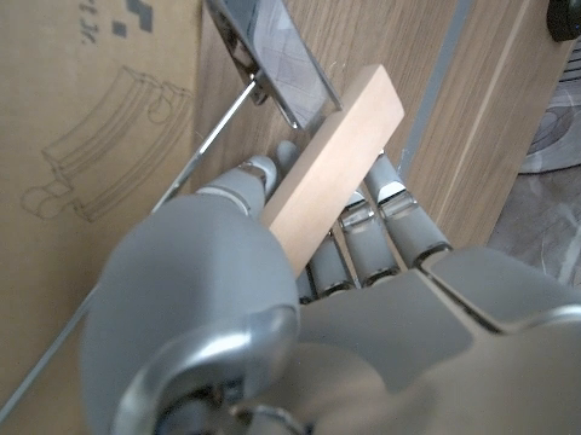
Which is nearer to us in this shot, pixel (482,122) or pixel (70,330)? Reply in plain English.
The nearer one is pixel (70,330).
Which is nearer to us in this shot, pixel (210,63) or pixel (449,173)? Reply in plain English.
The nearer one is pixel (210,63).
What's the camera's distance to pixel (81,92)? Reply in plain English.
I'd estimate 0.079 m.
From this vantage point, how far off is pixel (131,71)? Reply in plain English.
It's 0.083 m away.
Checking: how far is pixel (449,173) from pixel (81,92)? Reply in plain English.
Straight line: 0.328 m.
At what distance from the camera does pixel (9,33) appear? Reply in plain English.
Approximately 0.070 m.
